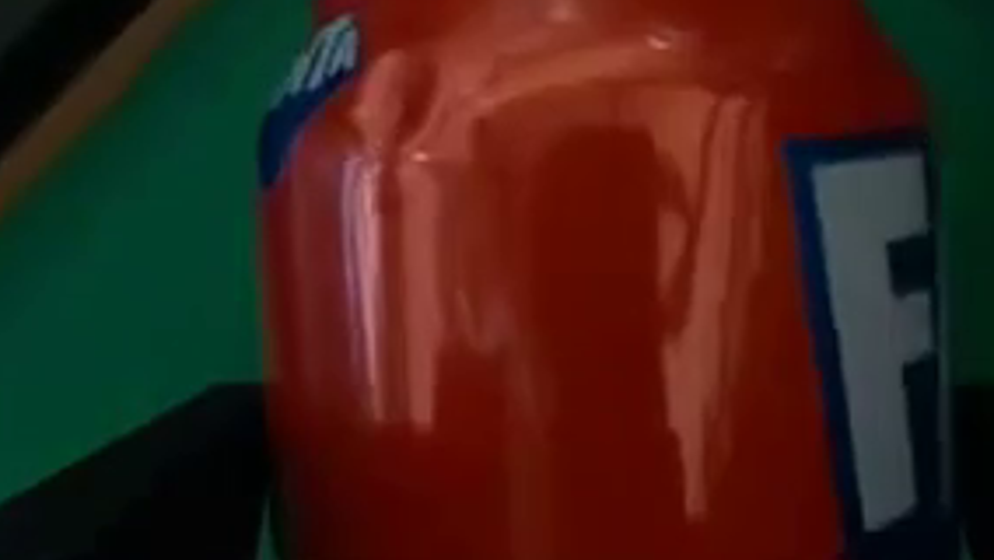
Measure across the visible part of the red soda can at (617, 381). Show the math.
True size ≈ 5.1 cm
Edge pixels: (266, 400), (944, 364)
Size in the image = √((944 − 266)² + (400 − 364)²) = 679 px
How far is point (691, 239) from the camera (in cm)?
7.4
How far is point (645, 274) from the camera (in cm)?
7.4
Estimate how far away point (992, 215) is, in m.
0.143
